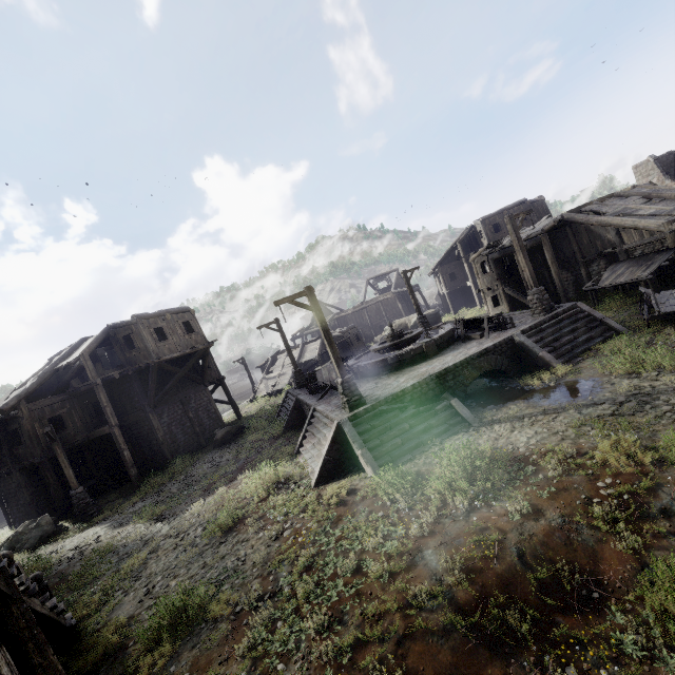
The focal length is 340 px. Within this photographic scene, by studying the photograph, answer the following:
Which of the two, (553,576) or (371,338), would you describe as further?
(371,338)

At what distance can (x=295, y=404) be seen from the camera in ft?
62.3

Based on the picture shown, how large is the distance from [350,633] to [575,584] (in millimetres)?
3663

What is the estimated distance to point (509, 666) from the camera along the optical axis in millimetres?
4578

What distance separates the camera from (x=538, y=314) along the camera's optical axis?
1539cm

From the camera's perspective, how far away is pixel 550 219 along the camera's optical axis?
2212cm

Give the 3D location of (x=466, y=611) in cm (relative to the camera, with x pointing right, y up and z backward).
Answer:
(201, -426, -525)

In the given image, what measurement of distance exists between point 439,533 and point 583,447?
13.0 ft

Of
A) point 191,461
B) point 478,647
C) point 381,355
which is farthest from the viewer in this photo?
point 191,461

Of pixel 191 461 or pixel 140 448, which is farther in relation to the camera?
pixel 140 448

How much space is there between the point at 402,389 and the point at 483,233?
2782cm

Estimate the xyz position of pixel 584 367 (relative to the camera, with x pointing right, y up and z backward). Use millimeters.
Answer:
(8754, -1064, -11945)

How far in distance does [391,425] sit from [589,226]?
63.0 ft

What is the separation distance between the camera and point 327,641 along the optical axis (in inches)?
213

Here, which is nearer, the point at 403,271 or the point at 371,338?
the point at 403,271

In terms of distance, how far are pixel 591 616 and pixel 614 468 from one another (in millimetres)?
3099

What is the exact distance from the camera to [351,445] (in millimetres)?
11078

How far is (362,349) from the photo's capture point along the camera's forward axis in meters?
37.9

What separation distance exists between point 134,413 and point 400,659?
21847mm

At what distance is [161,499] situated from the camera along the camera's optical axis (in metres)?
16.1

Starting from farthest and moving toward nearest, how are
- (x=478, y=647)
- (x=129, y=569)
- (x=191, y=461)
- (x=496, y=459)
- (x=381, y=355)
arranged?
(x=191, y=461)
(x=381, y=355)
(x=129, y=569)
(x=496, y=459)
(x=478, y=647)

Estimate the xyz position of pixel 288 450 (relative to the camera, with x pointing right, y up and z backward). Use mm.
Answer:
(-2164, -5002, -14891)

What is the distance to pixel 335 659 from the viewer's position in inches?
205
